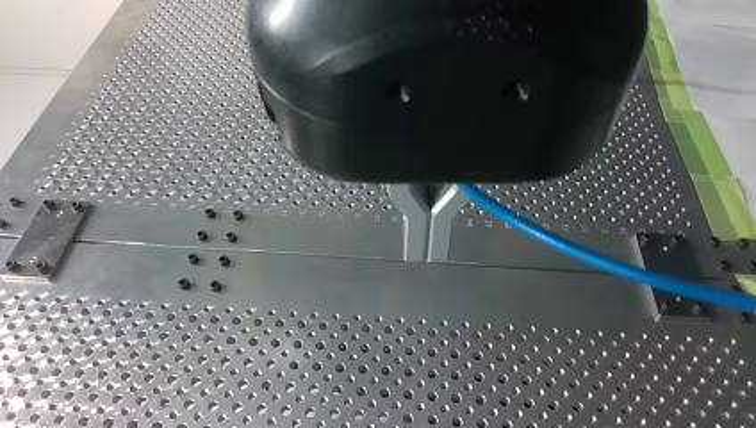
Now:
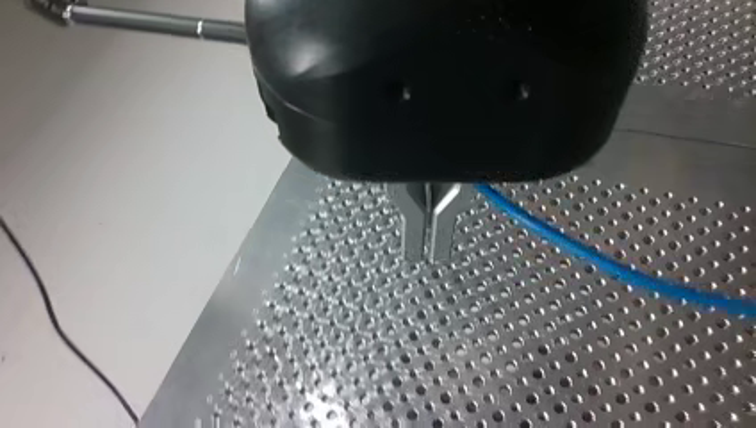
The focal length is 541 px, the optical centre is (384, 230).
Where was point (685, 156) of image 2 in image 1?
[310, 273]
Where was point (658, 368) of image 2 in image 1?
out of view
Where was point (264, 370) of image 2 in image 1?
out of view
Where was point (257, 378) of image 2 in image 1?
out of view
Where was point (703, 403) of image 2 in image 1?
out of view
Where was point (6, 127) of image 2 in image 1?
out of view
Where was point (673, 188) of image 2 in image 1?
[297, 306]
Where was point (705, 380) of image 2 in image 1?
out of view
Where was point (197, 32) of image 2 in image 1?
out of view
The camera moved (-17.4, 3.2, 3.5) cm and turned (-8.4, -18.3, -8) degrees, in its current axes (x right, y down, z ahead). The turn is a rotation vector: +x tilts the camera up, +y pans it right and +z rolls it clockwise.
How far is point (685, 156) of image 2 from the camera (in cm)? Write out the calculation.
Match in image 1: (310, 273)
Lens distortion: small
Corrected for the turn = (310, 273) rotated by (8.4, 18.3, 8) degrees = (484, 195)
Disparity in x = 484 - 685 = -201 px
Pixels from centre = 484 - 384 = 100 px
Depth = (focal length * move right - pixels from centre * move ahead) / disparity = (541 * (-17.4) - 100 * 3.5) / (-201) = (-9413.4 - 350) / (-201) = -9763.4 / (-201) = 48.6 cm
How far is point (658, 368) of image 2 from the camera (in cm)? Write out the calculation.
Match in image 1: out of view, so can't triangulate
Estimated depth ~ 40.0 cm
